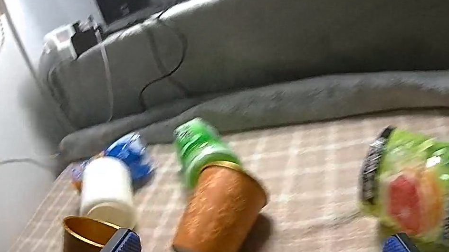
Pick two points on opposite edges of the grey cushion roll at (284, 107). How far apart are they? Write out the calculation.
Physical size ~ 5.8 cm
Edge pixels: (281, 83), (287, 125)
Size in the image = sqrt((287 - 281)**2 + (125 - 83)**2) = 42 px
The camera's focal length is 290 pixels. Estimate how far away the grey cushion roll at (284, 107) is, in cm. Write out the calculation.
Depth = focal length * physical size / size in the image = 290 * 5.8 / 42 = 40.0 cm
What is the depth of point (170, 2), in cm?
107.0
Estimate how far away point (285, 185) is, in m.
0.314
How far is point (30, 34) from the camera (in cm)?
48.8
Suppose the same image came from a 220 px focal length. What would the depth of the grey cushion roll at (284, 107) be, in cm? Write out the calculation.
Depth = focal length * physical size / size in the image = 220 * 5.8 / 42 = 30.4 cm
